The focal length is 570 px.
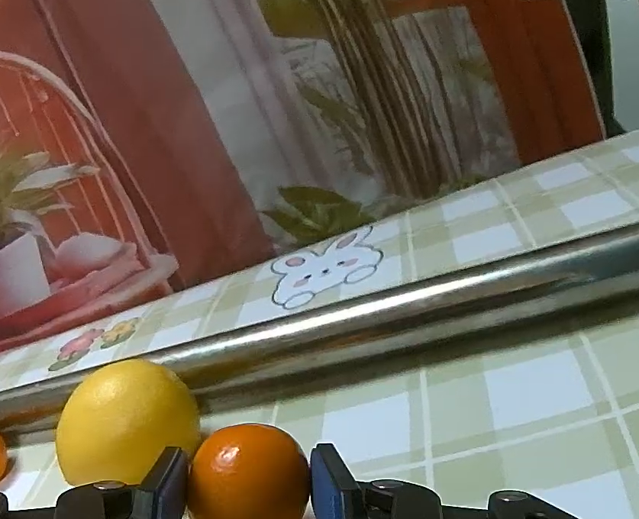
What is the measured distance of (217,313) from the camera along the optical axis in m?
0.360

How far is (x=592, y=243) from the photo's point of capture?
0.210 meters

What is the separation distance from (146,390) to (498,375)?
0.134 metres

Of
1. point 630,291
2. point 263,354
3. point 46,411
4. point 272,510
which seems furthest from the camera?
point 46,411

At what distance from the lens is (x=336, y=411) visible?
22.6 centimetres

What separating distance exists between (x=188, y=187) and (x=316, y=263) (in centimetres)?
28.7

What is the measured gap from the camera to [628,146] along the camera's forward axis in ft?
1.141

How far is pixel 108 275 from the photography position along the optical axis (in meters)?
0.653

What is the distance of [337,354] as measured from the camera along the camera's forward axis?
0.779 ft

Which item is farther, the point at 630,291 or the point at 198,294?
the point at 198,294

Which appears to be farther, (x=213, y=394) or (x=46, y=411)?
(x=46, y=411)

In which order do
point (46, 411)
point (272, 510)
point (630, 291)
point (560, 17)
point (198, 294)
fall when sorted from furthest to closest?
point (560, 17) > point (198, 294) > point (46, 411) > point (630, 291) > point (272, 510)

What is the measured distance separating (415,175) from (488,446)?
0.444 meters

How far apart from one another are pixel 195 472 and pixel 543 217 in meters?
0.249

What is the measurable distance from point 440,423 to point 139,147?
0.492m

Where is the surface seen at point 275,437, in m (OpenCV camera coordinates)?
(-0.010, 0.042, 0.131)

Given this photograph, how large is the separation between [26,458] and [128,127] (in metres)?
0.394

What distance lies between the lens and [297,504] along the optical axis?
0.126 m

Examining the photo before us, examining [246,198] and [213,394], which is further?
[246,198]

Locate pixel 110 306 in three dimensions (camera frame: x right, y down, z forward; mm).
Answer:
(-256, 55, 668)

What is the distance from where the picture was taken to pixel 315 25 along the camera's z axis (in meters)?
0.534

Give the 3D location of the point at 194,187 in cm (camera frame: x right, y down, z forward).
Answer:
(-13.5, -8.0, 61.0)

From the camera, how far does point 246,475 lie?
0.121 meters
